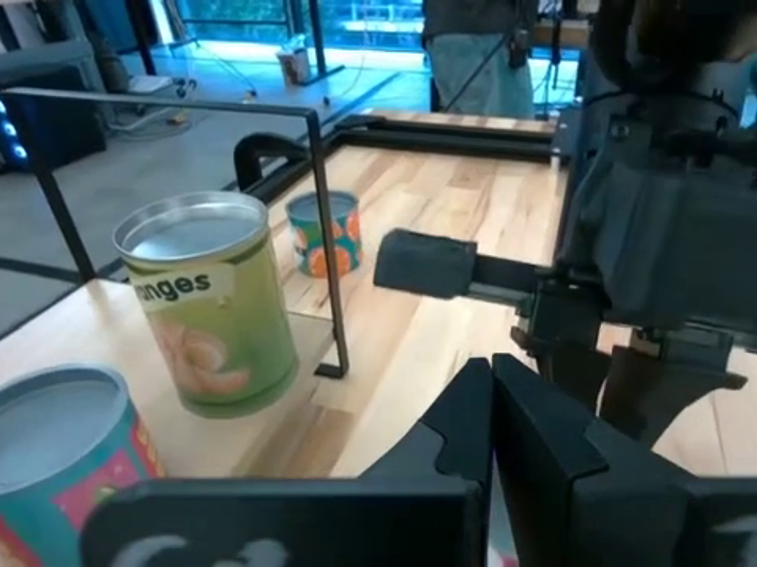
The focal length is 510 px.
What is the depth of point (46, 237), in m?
2.351
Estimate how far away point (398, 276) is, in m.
0.171
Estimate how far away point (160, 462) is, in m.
0.226
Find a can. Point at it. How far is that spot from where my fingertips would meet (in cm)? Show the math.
Where the fingertips would meet: pixel (487, 378), depth ≈ 11.0 cm
Can: pixel (191, 241), depth ≈ 22.4 cm
Forward = object depth − fingertip depth = 22.4 − 11.0 = 11.4 cm
Right of the fingertips ≈ -12.0 cm
Down from the fingertips ≈ -4.0 cm
Total distance = √(forward² + right² + down²) = √(11.4² + (-12.0)² + (-4.0)²) = 17.0 cm
